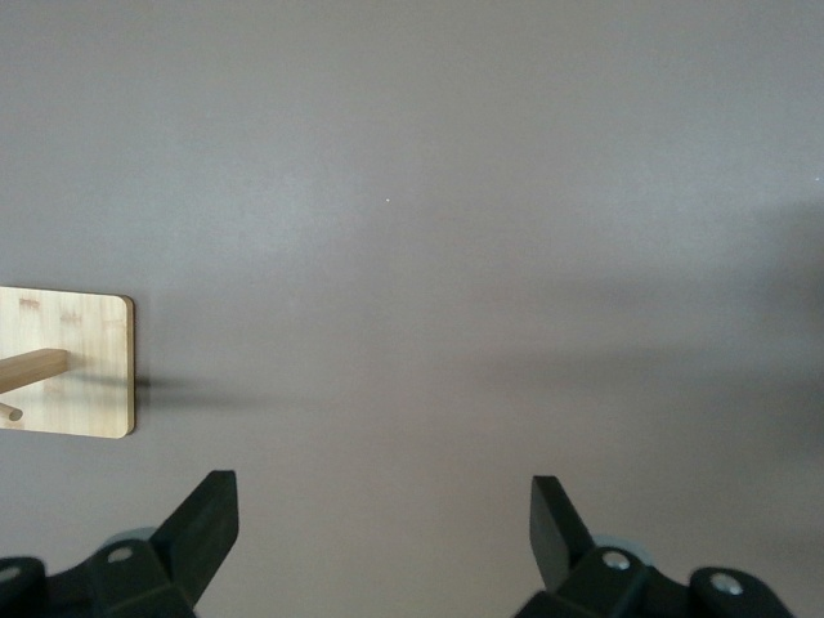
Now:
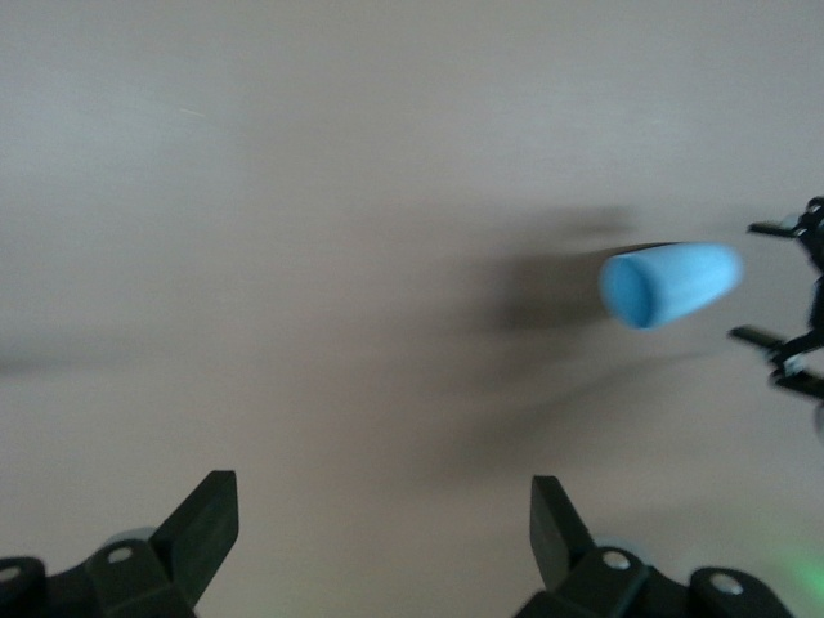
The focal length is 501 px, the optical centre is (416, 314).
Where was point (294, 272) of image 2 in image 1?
[466, 326]
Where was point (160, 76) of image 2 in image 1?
[369, 174]
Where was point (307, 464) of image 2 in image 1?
[471, 502]
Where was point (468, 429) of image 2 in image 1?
[626, 480]
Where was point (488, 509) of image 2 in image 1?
hidden
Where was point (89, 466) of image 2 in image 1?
[293, 487]
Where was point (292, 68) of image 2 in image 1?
[469, 160]
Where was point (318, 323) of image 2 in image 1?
[485, 372]
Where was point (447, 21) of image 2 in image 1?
[600, 110]
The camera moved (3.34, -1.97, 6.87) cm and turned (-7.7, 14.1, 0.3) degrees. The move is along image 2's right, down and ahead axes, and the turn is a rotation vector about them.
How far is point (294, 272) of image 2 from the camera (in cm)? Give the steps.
Match in image 1: (466, 326)
Lens distortion: small
Without the rotation = (466, 326) rotated by (7.7, -14.1, -0.3) degrees = (342, 258)
Shift in x = 342 - 294 = 48 px
Pixels from centre = 342 - 416 = -74 px
Depth = (focal length * move right - pixels from centre * move ahead) / shift = (501 * 3.34 - (-74) * 6.87) / 48 = (1673.34 - (-508.38)) / 48 = 2181.72 / 48 = 45.5 cm
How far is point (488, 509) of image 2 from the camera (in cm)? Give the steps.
Match in image 1: hidden, so can't triangulate
Depth ~ 57.0 cm
